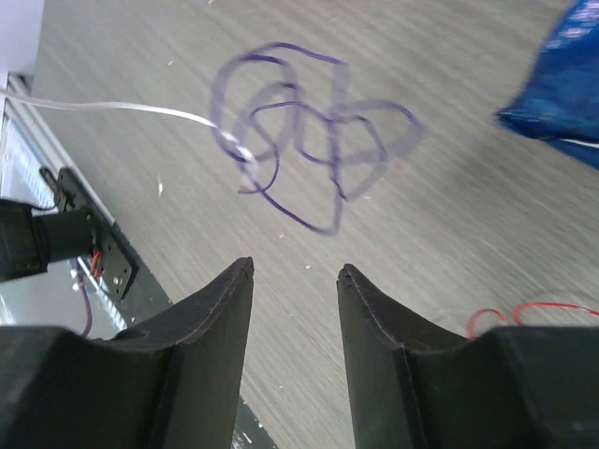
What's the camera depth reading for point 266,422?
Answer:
35.7 cm.
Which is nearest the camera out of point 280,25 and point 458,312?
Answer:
Point 458,312.
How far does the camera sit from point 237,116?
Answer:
31.2 cm.
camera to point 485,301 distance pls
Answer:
22.2 cm.
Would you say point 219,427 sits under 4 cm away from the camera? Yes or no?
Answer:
No.
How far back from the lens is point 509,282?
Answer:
21.2 cm.
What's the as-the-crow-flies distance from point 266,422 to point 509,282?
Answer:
26.6 cm.
